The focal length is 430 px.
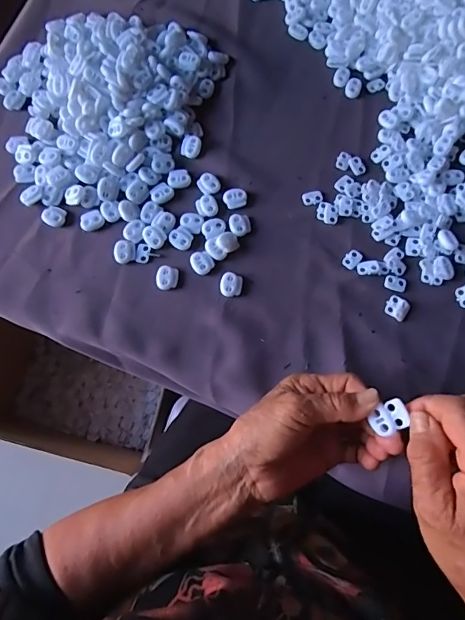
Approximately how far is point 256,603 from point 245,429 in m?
0.107

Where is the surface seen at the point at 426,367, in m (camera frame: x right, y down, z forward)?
(0.164, 0.048, 0.367)

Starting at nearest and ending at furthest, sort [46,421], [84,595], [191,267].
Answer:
[84,595] → [191,267] → [46,421]

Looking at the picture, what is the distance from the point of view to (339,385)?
312 mm

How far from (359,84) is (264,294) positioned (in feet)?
0.806

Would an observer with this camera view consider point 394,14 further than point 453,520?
Yes

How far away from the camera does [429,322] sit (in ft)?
1.244

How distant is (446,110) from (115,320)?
371mm

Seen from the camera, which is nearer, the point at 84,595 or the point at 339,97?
the point at 84,595

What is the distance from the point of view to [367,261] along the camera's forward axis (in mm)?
392

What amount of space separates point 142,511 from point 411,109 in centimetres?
43.5

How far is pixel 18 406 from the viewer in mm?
886

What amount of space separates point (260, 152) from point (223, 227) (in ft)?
0.291

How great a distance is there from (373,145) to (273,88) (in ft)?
0.392

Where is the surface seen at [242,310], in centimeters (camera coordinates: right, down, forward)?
(0.9, 0.1, 38.5)

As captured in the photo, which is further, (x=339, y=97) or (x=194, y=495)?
(x=339, y=97)

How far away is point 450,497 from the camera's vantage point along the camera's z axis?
0.239 meters

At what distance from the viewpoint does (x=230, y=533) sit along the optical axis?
340 mm

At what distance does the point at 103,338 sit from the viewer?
0.381 meters

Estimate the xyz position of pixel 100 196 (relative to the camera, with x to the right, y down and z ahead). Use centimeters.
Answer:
(-12.6, -10.8, 41.3)

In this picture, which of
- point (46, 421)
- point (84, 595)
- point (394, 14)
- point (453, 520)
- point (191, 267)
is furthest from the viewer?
point (46, 421)

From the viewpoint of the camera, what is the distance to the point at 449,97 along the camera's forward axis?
418mm

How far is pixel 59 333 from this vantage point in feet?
1.286
